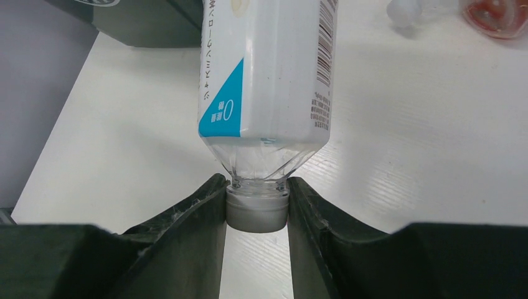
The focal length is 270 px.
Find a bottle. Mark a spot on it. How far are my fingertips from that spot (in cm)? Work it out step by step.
Where the fingertips would meet: pixel (257, 181), depth ≈ 14.9 cm
Bottle: pixel (268, 37), depth ≈ 10.0 cm
Ahead = object depth - fingertip depth = 10.0 - 14.9 = -4.9 cm
Right of the fingertips ≈ 0.5 cm
Down from the fingertips ≈ -5.9 cm
Total distance = √(ahead² + right² + down²) = √((-4.9)² + 0.5² + (-5.9)²) = 7.7 cm
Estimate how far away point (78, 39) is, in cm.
57.4
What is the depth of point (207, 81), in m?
0.107
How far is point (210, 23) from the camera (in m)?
0.107
